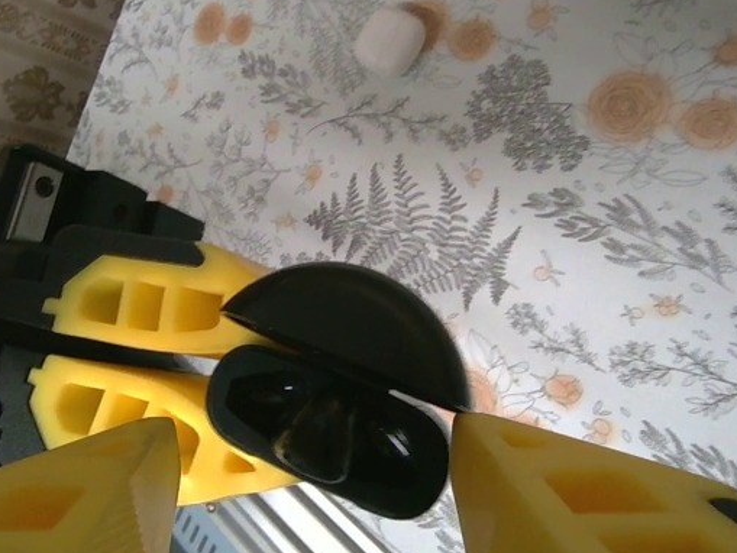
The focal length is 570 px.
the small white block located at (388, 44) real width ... 0.044 m
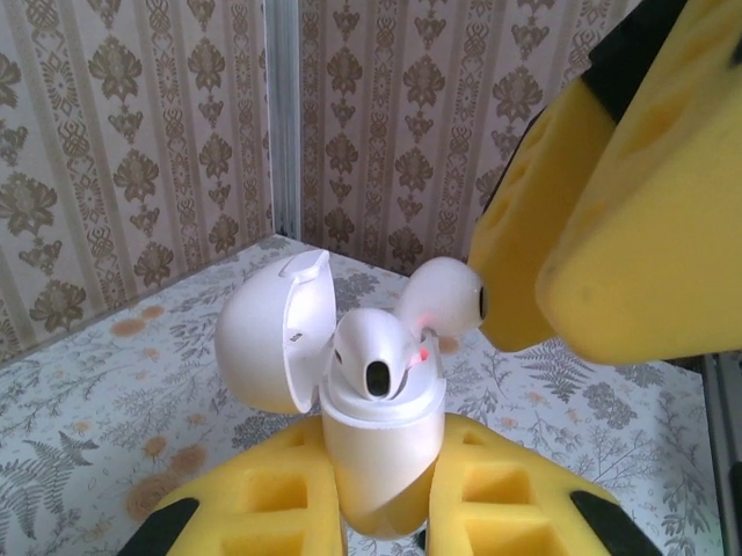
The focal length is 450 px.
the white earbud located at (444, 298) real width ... 0.016 m
